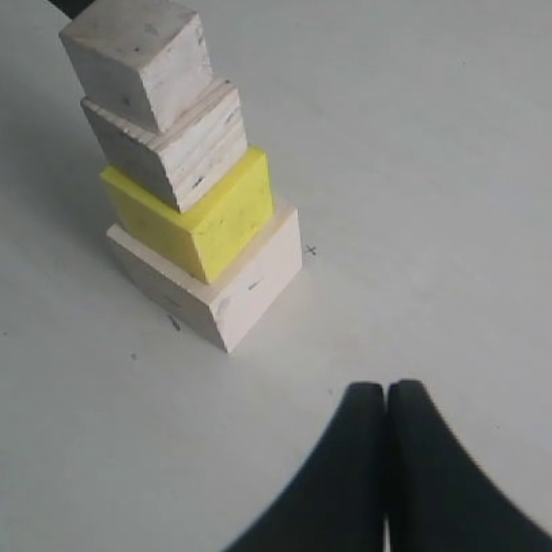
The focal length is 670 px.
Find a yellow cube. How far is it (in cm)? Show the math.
Location: (203, 238)
Edge pixels: (125, 229), (272, 209)
Size in pixels = √((272 - 125)² + (229 - 209)²) = 148 px
True size ≈ 8.3 cm
Distance = focal length · true size / size in pixels = 670 · 8.3 / 148 = 37.6 cm
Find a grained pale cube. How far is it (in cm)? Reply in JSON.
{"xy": [136, 48], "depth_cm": 26.7}
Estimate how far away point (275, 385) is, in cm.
44.1
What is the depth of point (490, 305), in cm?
47.6
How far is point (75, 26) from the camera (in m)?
0.269
